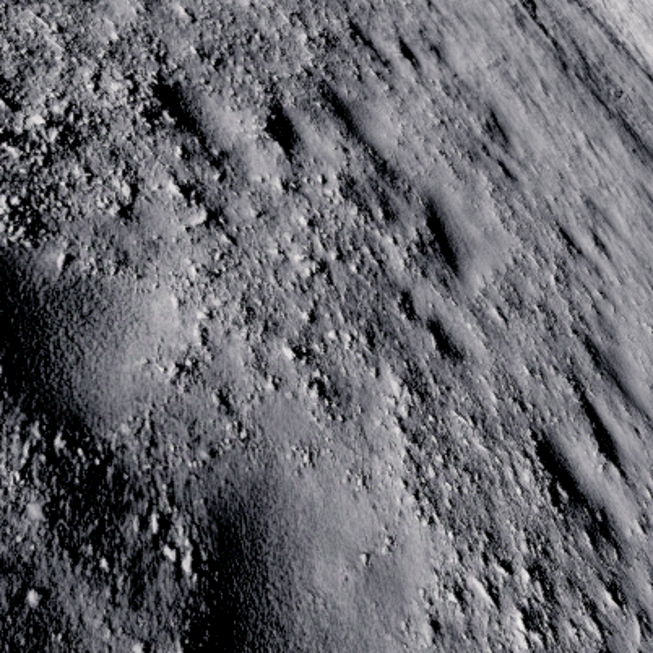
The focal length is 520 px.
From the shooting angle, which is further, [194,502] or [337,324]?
[337,324]

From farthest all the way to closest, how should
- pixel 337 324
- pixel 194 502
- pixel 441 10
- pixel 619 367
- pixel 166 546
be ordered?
pixel 441 10 > pixel 619 367 > pixel 337 324 > pixel 194 502 > pixel 166 546

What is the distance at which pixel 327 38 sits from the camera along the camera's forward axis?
6054mm

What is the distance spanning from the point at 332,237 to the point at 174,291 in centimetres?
155

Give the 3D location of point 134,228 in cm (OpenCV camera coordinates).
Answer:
(-114, -59, 299)

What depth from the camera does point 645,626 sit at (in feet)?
13.1

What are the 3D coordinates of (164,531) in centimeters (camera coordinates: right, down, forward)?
(-69, 86, 231)

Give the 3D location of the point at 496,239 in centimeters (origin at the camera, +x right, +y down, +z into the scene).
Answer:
(195, -103, 594)

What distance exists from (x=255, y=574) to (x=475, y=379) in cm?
247

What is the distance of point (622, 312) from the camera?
7073mm

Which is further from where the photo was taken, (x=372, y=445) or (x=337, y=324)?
(x=337, y=324)

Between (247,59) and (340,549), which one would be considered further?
(247,59)

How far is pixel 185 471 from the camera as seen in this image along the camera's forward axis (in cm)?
250

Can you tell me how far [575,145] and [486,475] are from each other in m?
9.03

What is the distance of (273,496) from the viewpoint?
8.94 ft

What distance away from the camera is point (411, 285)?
4.44m

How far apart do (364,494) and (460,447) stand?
1006 millimetres

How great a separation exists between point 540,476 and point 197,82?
13.6 feet

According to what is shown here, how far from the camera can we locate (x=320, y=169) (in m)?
4.51

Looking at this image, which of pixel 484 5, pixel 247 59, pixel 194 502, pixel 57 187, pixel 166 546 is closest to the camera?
pixel 166 546

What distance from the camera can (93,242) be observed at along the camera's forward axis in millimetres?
2785

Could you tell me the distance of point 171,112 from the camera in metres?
3.69

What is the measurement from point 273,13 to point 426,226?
3.06 meters
